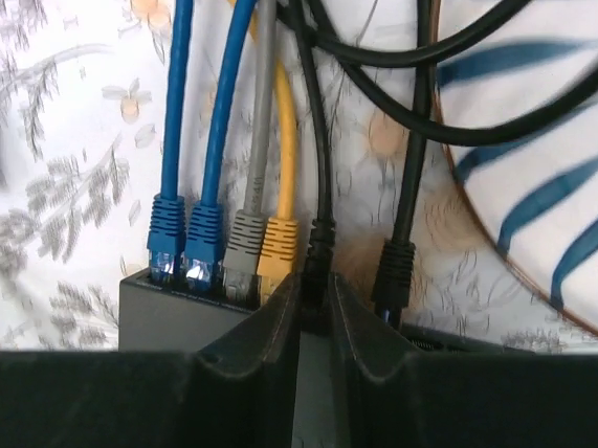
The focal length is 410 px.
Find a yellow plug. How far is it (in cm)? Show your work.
Location: (274, 265)
Endpoints: (259, 259), (293, 264)
Span in pixels = √((293 - 259)² + (264 - 259)²) = 34 px
True span ≈ 1.3 cm
Depth = focal length · true span / span in pixels = 410 · 1.3 / 34 = 15.7 cm
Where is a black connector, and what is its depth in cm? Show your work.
Location: (392, 289)
Endpoints: (374, 281), (411, 286)
Span in pixels = √((411 - 374)² + (286 - 281)²) = 37 px
True span ≈ 1.3 cm
Depth = focal length · true span / span in pixels = 410 · 1.3 / 37 = 14.4 cm
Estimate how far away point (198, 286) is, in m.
0.158
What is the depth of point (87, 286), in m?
0.192
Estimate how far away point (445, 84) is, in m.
0.132
